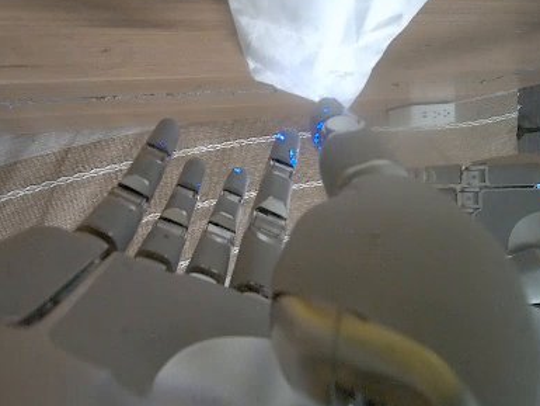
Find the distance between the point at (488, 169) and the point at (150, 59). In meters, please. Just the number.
0.330

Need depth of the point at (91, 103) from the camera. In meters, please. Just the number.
0.361

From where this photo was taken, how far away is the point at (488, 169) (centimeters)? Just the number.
33.7

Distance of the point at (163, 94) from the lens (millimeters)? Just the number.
365

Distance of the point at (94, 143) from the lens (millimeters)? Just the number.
574

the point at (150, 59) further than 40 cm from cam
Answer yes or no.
no

